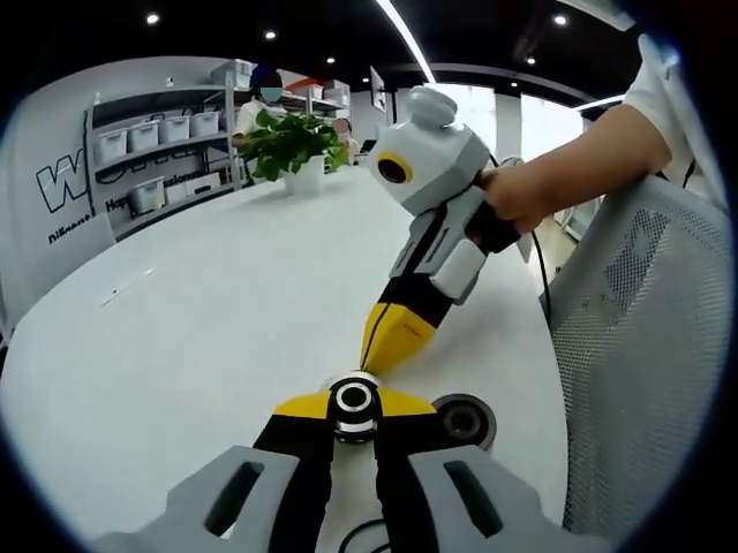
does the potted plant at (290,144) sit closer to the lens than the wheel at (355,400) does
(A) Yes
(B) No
B
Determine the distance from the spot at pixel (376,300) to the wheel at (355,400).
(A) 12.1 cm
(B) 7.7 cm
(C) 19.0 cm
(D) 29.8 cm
A
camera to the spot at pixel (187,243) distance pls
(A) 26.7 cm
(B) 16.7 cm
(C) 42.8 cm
C
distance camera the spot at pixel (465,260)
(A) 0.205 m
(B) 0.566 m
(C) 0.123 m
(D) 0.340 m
C
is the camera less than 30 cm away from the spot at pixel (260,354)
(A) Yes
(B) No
A
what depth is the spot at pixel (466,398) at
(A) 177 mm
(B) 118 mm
B
